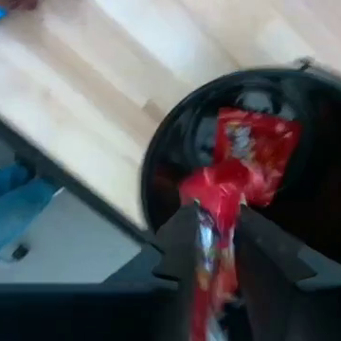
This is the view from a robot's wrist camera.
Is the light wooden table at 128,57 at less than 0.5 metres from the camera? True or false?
true
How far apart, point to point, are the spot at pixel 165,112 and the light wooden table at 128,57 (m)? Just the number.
0.056
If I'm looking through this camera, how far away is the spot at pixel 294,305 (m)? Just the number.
0.061
